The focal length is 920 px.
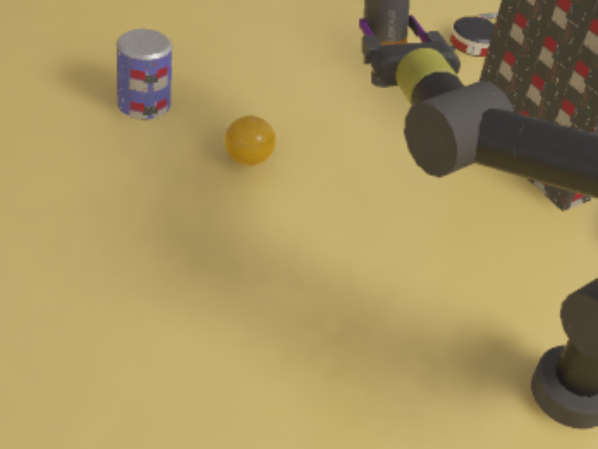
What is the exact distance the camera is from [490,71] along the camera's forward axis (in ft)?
4.368

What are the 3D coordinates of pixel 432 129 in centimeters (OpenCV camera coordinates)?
(12.3, -8.7, 84.4)

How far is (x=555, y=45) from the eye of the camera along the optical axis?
3.936ft

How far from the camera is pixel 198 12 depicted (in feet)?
5.114

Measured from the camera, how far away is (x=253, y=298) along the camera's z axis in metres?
1.110

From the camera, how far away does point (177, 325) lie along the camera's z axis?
3.507 feet

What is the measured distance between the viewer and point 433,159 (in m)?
0.857

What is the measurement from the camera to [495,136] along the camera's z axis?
2.721 feet

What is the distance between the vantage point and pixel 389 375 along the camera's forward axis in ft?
3.431

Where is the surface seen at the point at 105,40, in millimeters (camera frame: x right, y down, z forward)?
(-301, -288, 1467)

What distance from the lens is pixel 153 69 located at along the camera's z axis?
4.175 feet
